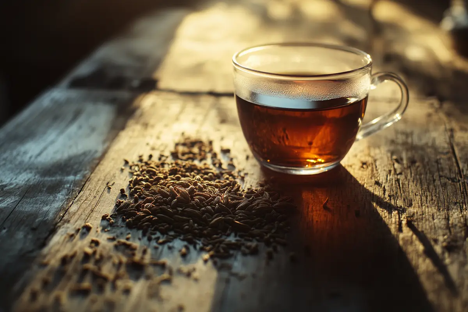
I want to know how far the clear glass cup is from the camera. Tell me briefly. 42.1 centimetres or so.
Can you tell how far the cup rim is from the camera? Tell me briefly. About 49.1 centimetres from the camera.
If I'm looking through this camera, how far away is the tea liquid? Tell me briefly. Approximately 42.9 centimetres.
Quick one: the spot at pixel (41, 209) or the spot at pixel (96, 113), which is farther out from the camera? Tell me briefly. The spot at pixel (96, 113), by depth.
